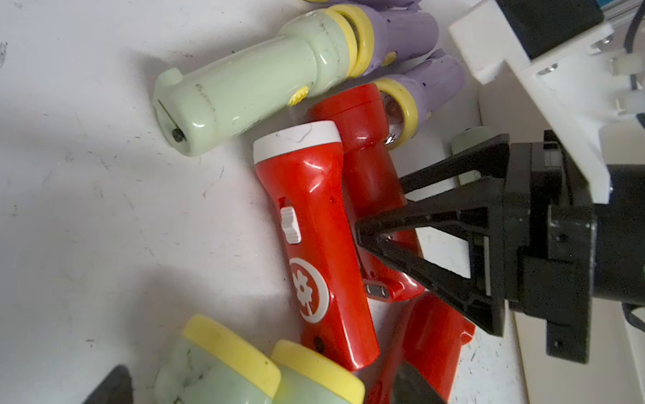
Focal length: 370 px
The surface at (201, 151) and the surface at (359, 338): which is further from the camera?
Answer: the surface at (359, 338)
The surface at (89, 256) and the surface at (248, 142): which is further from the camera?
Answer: the surface at (248, 142)
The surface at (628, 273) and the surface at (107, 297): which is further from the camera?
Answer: the surface at (628, 273)
